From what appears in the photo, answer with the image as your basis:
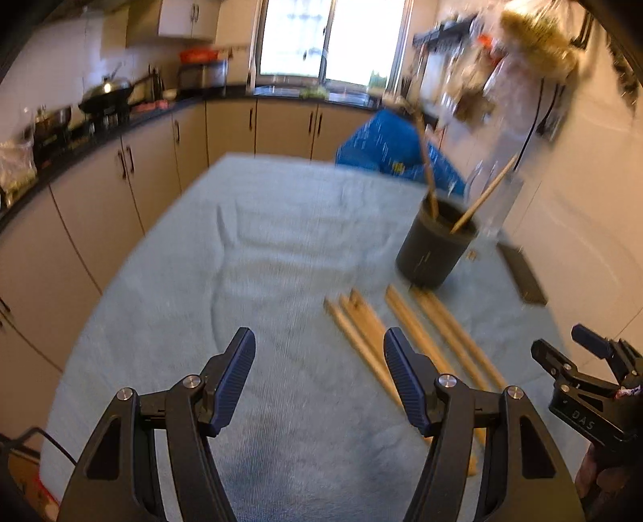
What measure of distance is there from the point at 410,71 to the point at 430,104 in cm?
34.8

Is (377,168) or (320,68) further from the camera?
(320,68)

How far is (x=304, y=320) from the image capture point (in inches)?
9.85

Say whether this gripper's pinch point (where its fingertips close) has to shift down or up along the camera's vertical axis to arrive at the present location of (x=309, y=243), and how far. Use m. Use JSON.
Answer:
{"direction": "up", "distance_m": 0.069}

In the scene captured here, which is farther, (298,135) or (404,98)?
(404,98)

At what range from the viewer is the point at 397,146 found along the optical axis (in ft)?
2.47

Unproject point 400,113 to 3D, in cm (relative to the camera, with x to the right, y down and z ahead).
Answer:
(48.0, -91.7, 120.3)

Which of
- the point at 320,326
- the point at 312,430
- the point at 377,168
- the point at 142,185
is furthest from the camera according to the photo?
the point at 142,185

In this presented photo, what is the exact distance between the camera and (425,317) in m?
0.28

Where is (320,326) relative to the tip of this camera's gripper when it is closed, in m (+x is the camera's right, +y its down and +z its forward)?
(0.000, 0.025, 0.117)

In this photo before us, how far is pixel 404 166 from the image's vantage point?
805 millimetres

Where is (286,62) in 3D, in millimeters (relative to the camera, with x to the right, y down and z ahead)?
(-269, -1663, 1473)

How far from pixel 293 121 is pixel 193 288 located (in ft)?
4.46

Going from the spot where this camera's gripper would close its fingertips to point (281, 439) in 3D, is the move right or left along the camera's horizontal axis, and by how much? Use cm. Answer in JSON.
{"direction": "left", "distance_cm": 3.1}

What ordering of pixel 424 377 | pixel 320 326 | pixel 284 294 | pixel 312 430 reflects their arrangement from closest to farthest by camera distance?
pixel 424 377 < pixel 312 430 < pixel 320 326 < pixel 284 294

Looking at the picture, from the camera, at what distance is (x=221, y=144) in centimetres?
139.9

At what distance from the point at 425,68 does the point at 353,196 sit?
1.61m

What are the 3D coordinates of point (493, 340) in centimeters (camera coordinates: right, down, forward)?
(23.1, 9.6, 25.9)

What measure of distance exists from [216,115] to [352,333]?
5.249 ft

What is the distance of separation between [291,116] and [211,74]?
602 millimetres

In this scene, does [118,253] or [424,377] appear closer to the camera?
[424,377]

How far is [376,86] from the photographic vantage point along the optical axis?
1.50m

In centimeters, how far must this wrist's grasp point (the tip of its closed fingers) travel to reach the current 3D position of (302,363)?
10.2

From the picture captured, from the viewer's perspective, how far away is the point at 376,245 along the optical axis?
35.7cm

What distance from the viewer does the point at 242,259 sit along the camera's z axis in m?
0.30

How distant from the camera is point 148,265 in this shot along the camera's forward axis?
262 millimetres

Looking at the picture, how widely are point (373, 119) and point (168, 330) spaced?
2.637ft
